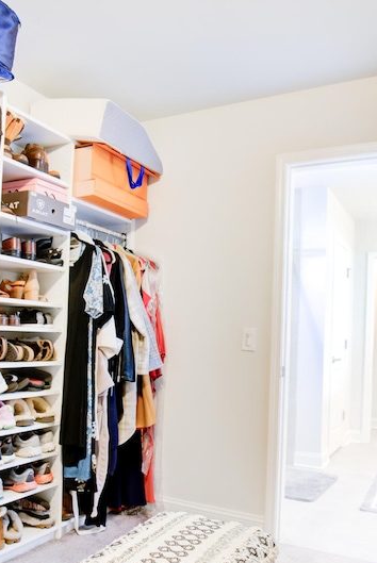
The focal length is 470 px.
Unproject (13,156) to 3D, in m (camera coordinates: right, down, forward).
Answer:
(-0.85, -0.59, 2.48)

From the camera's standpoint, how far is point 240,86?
268 centimetres

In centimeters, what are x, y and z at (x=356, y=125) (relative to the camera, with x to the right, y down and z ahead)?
(87, -79, 250)

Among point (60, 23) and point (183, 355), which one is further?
point (183, 355)

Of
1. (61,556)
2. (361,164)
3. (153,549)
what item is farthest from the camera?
(361,164)

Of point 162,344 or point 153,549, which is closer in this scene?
point 153,549

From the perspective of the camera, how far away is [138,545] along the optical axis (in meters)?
1.29

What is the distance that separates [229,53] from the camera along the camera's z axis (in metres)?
2.40

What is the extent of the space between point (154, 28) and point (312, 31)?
69cm

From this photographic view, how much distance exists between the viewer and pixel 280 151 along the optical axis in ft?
8.79

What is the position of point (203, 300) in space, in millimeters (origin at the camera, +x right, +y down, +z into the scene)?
(98, 127, 2796)

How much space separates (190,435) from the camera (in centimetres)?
271

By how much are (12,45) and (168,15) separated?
0.66m

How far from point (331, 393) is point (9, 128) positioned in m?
3.41

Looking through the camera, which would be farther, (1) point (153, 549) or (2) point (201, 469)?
(2) point (201, 469)

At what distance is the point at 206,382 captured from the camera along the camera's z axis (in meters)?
2.71

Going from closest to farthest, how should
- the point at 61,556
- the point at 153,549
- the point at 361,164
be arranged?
1. the point at 153,549
2. the point at 61,556
3. the point at 361,164

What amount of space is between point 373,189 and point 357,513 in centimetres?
273

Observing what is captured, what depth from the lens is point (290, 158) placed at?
2.62m

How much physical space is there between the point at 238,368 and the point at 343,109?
1492 millimetres

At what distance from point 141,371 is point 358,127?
174 centimetres

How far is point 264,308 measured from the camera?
8.50 feet

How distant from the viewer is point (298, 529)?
2.56 metres
